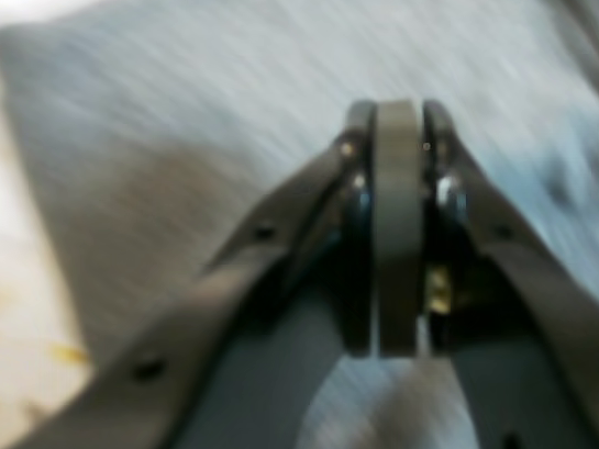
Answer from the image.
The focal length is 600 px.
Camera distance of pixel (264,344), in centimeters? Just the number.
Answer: 8.0
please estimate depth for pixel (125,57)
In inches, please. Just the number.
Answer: 8.4
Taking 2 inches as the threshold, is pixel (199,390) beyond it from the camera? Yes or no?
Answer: Yes
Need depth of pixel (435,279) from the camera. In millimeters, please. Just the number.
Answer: 100
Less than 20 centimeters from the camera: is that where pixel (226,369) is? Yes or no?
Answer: Yes
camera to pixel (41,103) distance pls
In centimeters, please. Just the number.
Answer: 21.4
